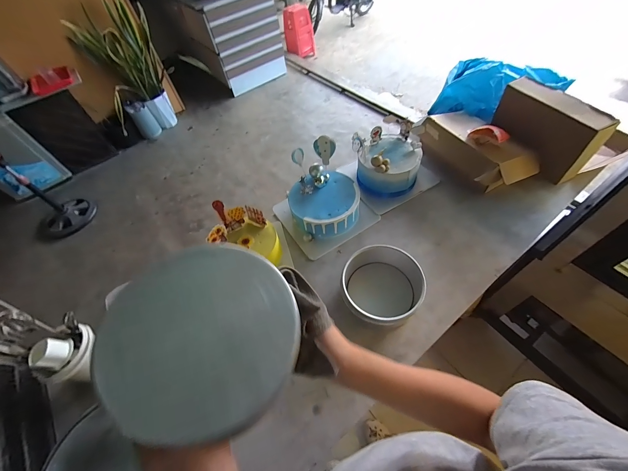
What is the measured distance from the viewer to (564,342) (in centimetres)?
110.3

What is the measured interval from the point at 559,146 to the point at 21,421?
4.965 feet

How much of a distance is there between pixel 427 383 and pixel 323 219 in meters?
0.51

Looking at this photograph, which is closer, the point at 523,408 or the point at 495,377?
the point at 523,408

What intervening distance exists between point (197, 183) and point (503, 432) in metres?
2.31

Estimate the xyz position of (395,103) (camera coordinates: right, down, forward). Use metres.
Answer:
(0.757, -1.223, 2.483)

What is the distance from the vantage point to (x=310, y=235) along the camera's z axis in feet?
2.68

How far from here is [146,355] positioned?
0.757 ft

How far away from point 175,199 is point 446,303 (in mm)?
2036

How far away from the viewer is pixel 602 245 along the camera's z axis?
67.7 cm

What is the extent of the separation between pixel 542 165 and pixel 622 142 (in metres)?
0.33

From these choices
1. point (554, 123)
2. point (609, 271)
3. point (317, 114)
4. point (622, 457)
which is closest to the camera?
point (622, 457)

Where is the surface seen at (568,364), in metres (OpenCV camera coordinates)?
(1.054, 0.534, 1.108)

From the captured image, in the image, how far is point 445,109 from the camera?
40.63 inches

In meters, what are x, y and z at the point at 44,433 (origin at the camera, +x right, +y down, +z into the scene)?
(-0.587, 0.432, 0.583)

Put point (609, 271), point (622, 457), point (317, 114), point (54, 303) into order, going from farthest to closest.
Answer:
point (317, 114) > point (54, 303) > point (609, 271) > point (622, 457)

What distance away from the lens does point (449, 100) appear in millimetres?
1009

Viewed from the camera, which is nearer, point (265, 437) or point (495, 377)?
point (265, 437)

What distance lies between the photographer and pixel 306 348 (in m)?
0.32

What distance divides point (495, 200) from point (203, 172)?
2.09m

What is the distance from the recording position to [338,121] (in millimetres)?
2443

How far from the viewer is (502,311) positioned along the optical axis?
1101mm

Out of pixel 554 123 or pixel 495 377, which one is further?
pixel 495 377
